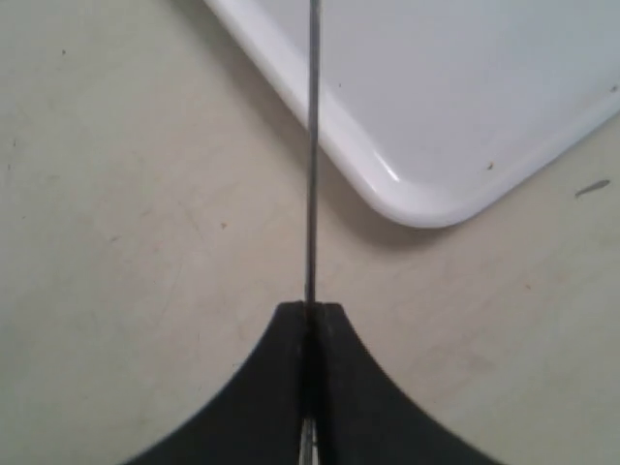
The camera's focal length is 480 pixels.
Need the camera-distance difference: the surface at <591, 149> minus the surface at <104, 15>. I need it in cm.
Just about -5.1 cm.

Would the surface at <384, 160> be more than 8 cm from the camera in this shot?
Yes.

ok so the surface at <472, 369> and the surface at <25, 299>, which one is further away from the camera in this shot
The surface at <25, 299> is the more distant one.

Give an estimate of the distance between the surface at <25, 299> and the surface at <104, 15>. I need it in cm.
That's roughly 14.4 cm.

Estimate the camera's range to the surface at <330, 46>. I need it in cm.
21.3 cm from the camera.

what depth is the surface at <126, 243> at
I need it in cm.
Looks like 22.1 cm.

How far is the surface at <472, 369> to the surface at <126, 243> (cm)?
That's roughly 15.9 cm.

